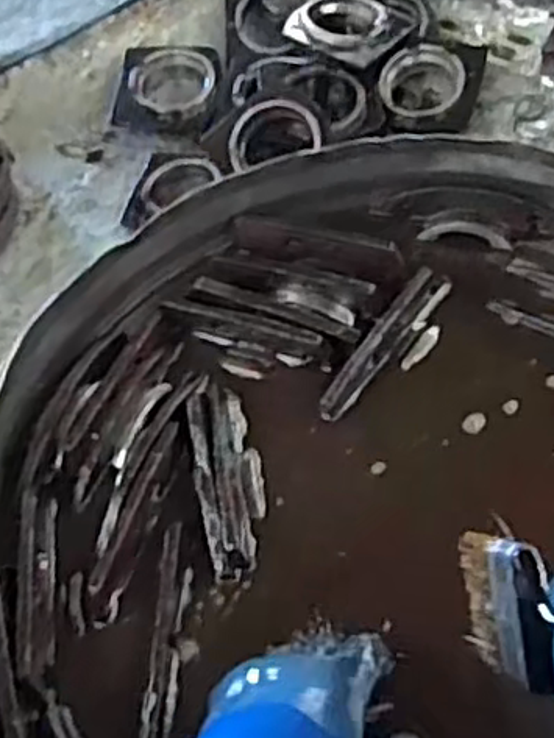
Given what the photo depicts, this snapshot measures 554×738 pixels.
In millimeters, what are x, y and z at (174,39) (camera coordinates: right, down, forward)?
(-154, -498, 1465)

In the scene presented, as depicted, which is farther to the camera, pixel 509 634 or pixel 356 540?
pixel 356 540

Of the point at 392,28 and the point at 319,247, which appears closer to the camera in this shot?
the point at 319,247

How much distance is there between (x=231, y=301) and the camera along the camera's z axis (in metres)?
0.74

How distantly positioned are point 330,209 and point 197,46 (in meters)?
0.76

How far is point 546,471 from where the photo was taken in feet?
2.19

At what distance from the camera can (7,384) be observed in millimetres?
705

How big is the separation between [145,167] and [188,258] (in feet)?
1.98

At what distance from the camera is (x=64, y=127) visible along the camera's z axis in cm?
141.4

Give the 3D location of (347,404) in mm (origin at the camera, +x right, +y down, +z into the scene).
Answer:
(52, 26, 705)

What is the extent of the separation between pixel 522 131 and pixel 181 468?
31.84 inches

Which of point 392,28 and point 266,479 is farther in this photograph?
point 392,28

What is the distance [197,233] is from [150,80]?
28.55 inches

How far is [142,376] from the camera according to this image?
73.0 cm

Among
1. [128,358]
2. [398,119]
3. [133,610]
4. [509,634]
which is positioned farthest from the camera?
[398,119]

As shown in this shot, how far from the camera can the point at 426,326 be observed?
739 millimetres

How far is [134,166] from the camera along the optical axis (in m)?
1.37

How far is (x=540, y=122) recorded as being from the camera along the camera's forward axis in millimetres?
1285

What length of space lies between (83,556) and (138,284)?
21.5cm

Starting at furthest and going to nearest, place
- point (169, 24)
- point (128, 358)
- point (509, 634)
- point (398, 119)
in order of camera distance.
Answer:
1. point (169, 24)
2. point (398, 119)
3. point (128, 358)
4. point (509, 634)

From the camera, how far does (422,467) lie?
0.68 meters

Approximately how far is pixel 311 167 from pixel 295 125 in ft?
1.74

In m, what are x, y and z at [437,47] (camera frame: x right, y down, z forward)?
(0.223, -0.446, 1.317)
